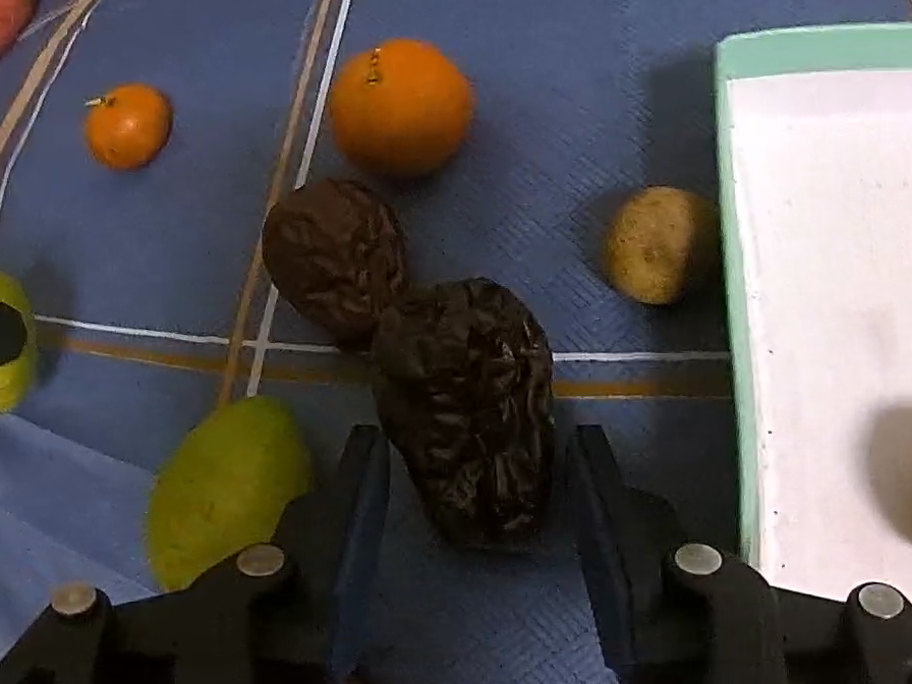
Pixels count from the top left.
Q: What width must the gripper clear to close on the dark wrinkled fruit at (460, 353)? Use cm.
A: roughly 3.3 centimeters
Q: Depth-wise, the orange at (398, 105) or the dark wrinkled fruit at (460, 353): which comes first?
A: The dark wrinkled fruit, by the look of it.
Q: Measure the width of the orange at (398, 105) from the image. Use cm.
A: Looks like 3.7 centimeters.
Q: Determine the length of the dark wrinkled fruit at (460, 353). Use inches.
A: Looks like 2.0 inches.
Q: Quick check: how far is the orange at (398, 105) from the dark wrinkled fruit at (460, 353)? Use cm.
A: 7.1 centimeters or so.
